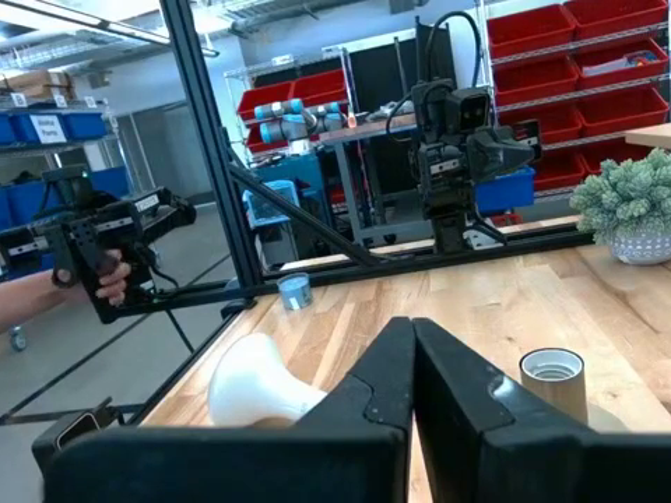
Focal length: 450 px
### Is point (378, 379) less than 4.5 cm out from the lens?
no

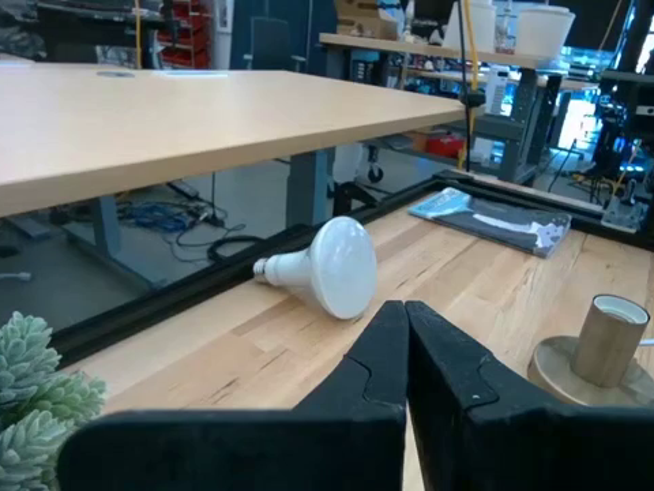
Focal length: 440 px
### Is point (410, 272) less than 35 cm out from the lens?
no

